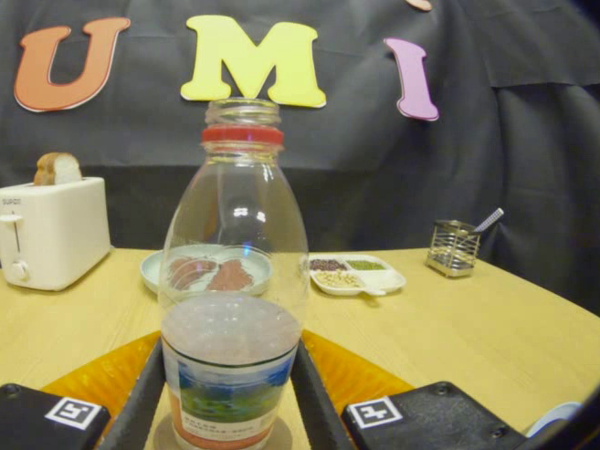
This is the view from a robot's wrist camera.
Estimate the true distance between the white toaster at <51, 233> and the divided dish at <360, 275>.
46.7 cm
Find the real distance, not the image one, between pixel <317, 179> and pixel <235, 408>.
61.5 cm
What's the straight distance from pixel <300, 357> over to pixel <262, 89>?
64.4 cm
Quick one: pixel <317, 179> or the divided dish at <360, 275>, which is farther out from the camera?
Pixel <317, 179>
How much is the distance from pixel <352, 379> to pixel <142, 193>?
58.2 cm
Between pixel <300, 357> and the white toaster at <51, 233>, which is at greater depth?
The white toaster at <51, 233>
